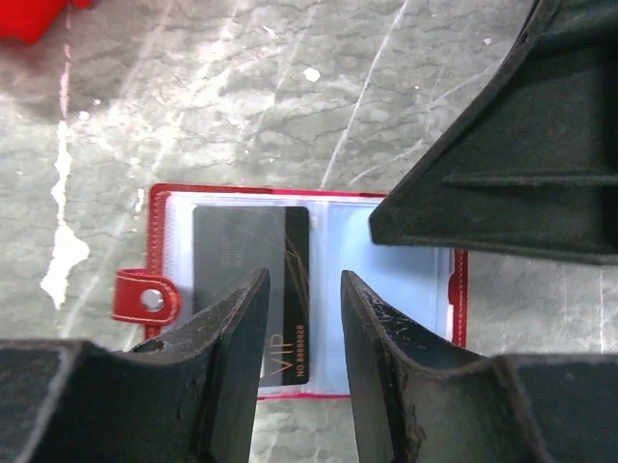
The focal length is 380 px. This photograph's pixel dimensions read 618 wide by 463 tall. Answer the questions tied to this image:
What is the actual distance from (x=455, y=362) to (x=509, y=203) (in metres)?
0.07

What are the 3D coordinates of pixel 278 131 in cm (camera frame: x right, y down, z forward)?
(-1.5, -5.1, 18.9)

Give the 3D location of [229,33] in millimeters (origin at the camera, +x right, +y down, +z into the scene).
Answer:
(-39, -99, 185)

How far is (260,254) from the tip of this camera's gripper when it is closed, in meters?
0.04

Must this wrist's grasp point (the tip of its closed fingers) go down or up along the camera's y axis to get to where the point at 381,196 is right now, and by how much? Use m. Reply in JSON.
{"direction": "up", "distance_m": 0.038}

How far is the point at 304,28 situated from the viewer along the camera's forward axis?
190 mm

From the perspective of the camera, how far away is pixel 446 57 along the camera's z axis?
199 mm

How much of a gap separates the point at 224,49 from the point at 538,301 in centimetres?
21.2

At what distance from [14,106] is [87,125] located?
33mm

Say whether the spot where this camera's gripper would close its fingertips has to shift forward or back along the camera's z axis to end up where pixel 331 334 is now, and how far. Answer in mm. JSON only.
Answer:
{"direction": "forward", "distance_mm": 33}

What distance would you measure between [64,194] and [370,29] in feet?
0.56

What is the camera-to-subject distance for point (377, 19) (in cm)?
19.4

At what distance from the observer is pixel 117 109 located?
0.18 meters

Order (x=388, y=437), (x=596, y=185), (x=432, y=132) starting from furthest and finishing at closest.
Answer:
(x=432, y=132)
(x=596, y=185)
(x=388, y=437)

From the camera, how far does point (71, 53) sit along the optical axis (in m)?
0.18

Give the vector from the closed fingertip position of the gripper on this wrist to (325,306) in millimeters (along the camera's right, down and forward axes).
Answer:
(7, 16, 32)

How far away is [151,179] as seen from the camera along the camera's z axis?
182 mm

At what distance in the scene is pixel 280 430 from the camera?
19.0cm

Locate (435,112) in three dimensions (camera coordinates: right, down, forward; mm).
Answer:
(67, -64, 198)

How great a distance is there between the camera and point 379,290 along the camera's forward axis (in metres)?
0.18

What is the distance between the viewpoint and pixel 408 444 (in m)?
0.06

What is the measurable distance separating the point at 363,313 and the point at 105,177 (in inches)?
5.72

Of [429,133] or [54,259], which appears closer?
[54,259]

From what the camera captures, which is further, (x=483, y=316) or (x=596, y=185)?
(x=483, y=316)

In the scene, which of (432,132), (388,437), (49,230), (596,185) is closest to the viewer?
(388,437)

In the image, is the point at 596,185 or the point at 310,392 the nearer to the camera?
the point at 596,185

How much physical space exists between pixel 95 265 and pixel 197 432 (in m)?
0.14
